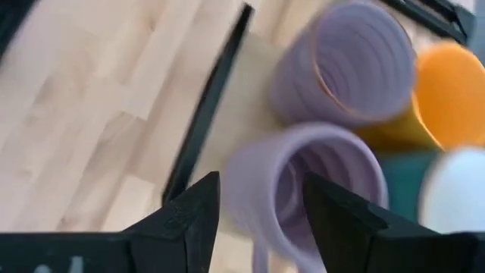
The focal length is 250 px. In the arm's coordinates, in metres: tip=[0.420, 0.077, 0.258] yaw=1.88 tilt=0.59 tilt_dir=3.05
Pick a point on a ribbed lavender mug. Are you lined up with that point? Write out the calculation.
Ribbed lavender mug: at (354, 171)
Going straight down, the gripper lands at: (201, 180)
Error right in the picture ≈ 0.086 m
Error up in the picture ≈ 0.006 m
Picture right, in the arm's axes = (cos(yaw), sin(yaw)) = (cos(1.88), sin(1.88)) = (-0.304, 0.953)
Picture up, in the arm's axes = (-sin(yaw), cos(yaw)) = (-0.953, -0.304)
Move = error right × picture right + error up × picture up = 0.086 × (-0.304, 0.953) + 0.006 × (-0.953, -0.304) = (-0.032, 0.080) m
Goal = tip + move = (0.420, 0.077) + (-0.032, 0.080) = (0.388, 0.157) m
Distance to move = √((-0.032)² + 0.080²) = 0.086 m
Lined up (within 0.02 m)? 0.086 ≥ 0.02, so no
